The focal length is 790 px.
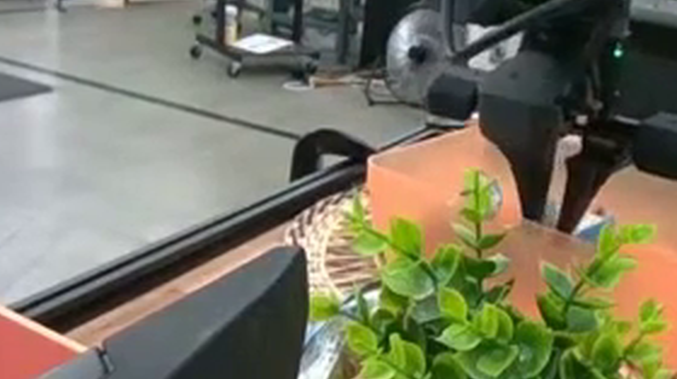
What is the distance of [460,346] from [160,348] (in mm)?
155

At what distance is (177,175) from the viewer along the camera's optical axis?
2769 millimetres

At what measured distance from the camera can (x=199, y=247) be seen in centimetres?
56.4

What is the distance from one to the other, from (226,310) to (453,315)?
0.150m

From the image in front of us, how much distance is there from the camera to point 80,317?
499 millimetres

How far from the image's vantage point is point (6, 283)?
213.4 cm

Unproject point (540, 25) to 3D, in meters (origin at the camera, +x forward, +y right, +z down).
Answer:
(0.413, 0.110, -0.090)

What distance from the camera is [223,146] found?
3011 mm

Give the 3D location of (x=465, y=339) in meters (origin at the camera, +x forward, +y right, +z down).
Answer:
(0.223, 0.037, 0.043)

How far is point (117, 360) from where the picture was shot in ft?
0.246

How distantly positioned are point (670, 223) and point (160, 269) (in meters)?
0.378

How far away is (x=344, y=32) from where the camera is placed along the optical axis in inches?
171.47

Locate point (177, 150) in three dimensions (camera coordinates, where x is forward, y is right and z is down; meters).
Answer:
(2.976, -0.565, -0.145)

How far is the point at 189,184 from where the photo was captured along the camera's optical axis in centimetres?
270.8

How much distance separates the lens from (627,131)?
472mm
